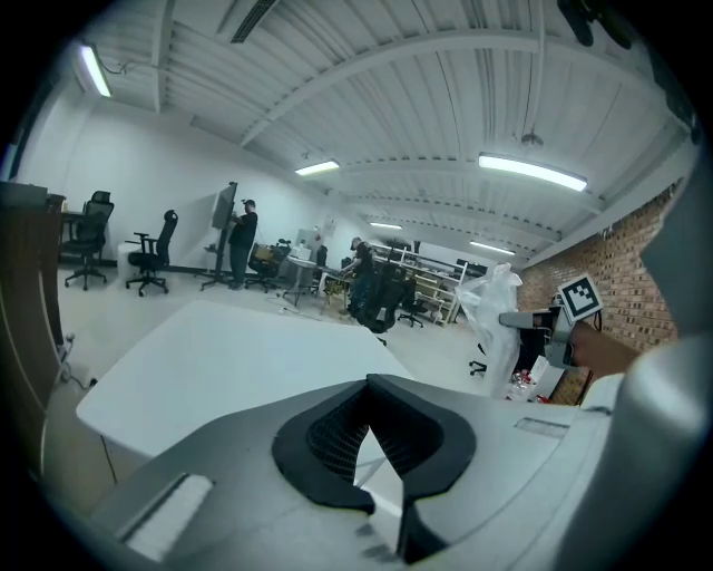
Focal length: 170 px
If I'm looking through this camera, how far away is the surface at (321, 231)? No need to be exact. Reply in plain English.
From the lens, the surface at (321, 231) is about 14 feet away.

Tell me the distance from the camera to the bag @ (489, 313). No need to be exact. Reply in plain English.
The distance between the lens and the bag @ (489, 313) is 1 foot.

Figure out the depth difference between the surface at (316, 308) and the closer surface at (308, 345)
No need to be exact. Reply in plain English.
Subtracting the depth of the surface at (308, 345) from that of the surface at (316, 308) gives 8 feet.

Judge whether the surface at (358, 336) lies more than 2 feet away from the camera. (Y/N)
Y

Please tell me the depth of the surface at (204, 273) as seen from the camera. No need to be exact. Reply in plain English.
Looking through the camera, the surface at (204, 273) is about 8 feet away.

